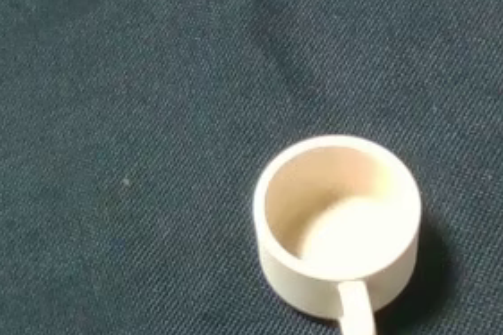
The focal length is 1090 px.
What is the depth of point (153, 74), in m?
0.453
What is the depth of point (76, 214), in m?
0.423
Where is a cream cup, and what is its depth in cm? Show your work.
Location: (337, 206)
Edges: (297, 309), (373, 143)
Span in pixels = √((373 − 297)² + (309 − 143)²) = 183 px
Physical span ≈ 6.3 cm
Distance = focal length × physical span / span in pixels = 1090 × 6.3 / 183 = 37.5 cm
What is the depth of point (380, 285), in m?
0.358
